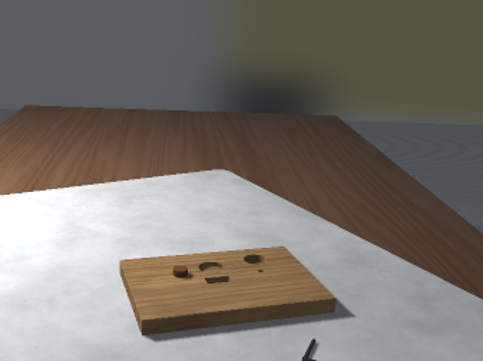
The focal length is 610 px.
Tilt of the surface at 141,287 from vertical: 90 deg
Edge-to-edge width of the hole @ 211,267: 26 mm
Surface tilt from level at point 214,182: 0 deg
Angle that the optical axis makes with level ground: 17 deg
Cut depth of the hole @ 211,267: 5 mm
